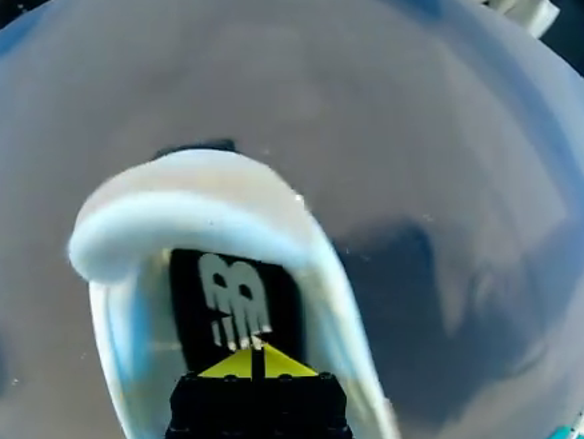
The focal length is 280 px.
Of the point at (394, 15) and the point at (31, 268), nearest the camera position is the point at (31, 268).
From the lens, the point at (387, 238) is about 17 centimetres away.
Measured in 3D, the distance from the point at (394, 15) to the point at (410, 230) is 19 centimetres.
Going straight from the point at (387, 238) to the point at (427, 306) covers 6 centimetres.
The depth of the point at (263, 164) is 16 centimetres.
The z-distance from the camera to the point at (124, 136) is 15 centimetres.
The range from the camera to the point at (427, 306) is 17 centimetres.
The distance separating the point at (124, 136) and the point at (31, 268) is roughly 12 centimetres.
